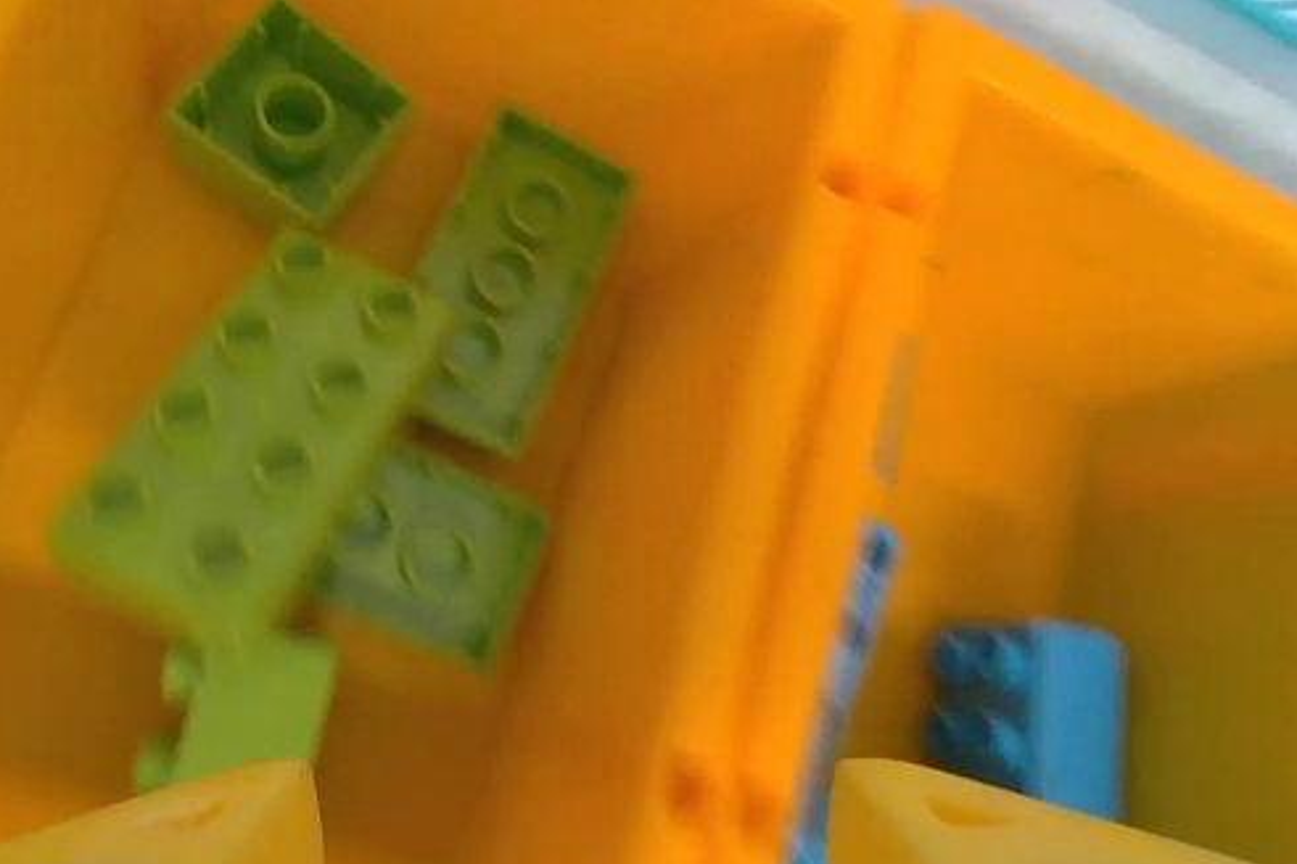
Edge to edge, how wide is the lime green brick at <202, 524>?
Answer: 3.4cm
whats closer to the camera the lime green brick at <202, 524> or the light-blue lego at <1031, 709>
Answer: the lime green brick
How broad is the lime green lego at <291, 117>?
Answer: 3.2cm
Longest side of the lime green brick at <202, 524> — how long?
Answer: 6.4cm
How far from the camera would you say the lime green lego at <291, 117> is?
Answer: 18.4cm
